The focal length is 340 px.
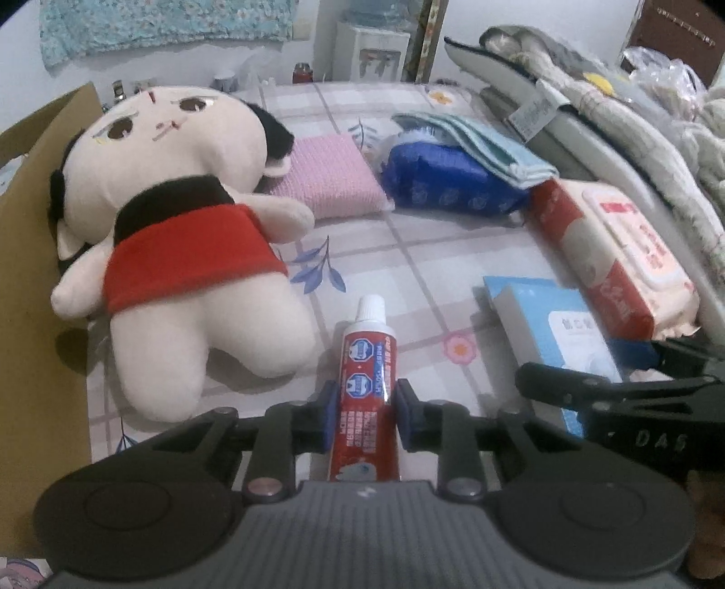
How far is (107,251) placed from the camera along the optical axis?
0.131 metres

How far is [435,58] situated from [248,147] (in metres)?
1.764

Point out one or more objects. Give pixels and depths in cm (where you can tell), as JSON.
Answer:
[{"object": "cardboard box wall", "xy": [32, 227]}, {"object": "checked bed sheet", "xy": [408, 254], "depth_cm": 24.1}, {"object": "plush doll", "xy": [181, 254], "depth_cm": 13.1}, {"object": "red toothpaste tube", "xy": [369, 358], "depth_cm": 14.8}, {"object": "folded teal towel", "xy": [480, 141], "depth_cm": 25.4}, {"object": "dark blue pack", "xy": [449, 190], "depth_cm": 25.2}]

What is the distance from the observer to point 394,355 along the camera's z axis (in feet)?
0.513

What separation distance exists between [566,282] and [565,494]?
243mm

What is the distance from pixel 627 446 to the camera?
0.088 metres

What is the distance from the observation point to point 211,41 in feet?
3.470

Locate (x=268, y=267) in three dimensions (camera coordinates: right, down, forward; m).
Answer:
(-0.047, -0.017, 0.157)

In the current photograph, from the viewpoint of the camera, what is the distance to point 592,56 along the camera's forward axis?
0.377 metres

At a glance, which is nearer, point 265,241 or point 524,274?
point 265,241

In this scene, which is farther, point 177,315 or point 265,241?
point 265,241

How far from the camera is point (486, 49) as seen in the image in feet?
1.374

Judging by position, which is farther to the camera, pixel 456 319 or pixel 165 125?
pixel 456 319

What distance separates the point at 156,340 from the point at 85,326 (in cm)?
11.2

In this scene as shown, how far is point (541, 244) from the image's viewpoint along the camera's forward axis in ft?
0.885

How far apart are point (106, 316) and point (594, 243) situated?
37.5 centimetres

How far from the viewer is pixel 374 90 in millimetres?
398

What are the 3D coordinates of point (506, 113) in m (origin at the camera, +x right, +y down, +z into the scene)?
(0.209, -0.282, 0.409)
